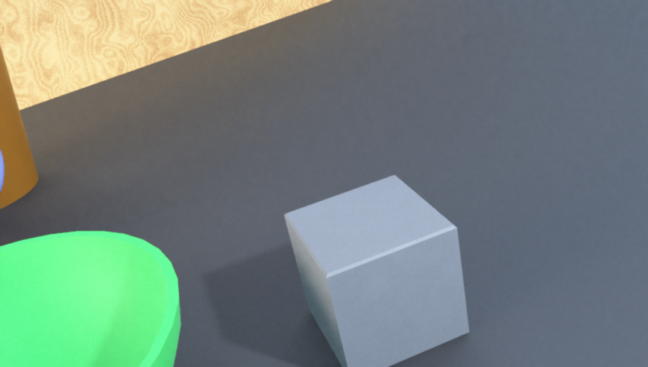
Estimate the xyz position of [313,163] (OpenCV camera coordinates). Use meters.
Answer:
(-0.005, -0.010, 0.319)

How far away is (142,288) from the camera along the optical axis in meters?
0.201

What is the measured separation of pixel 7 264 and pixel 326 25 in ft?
1.306

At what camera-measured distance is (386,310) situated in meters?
0.178

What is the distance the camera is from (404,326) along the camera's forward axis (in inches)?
7.17

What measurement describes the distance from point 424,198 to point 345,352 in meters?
0.105

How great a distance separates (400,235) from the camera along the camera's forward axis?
17.6cm

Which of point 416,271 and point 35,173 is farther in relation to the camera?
point 35,173

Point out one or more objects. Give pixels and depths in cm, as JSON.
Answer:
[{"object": "block", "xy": [380, 273], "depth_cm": 17.2}]

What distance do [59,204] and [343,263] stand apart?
0.726 feet

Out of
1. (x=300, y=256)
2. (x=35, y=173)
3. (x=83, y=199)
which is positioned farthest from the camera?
(x=35, y=173)

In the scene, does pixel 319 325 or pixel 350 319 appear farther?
pixel 319 325

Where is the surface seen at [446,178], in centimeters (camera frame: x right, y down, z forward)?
(5.4, -0.2, 27.9)

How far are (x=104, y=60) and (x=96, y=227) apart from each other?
35.4 centimetres

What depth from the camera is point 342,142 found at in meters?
0.334

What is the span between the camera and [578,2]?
472mm

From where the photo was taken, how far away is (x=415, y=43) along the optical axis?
46.1 cm

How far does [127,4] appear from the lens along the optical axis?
1.998 ft
